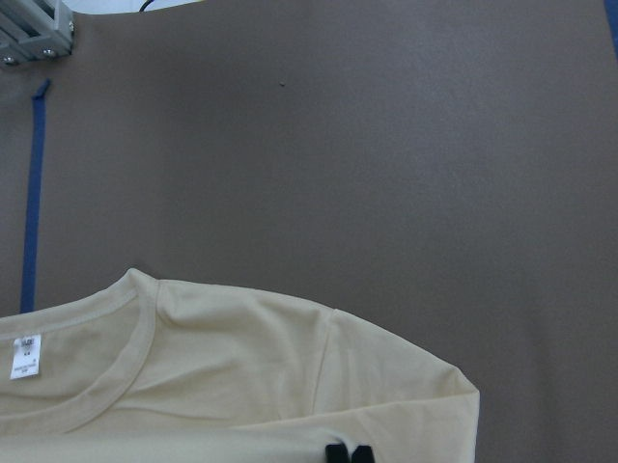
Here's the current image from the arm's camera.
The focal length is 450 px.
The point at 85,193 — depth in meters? 0.311 m
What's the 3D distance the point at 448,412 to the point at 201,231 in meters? 0.183 m
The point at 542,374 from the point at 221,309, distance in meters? 0.186 m
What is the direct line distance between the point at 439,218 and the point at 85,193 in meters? 0.239 m
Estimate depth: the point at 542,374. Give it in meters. 0.242 m
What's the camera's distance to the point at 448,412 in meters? 0.243 m
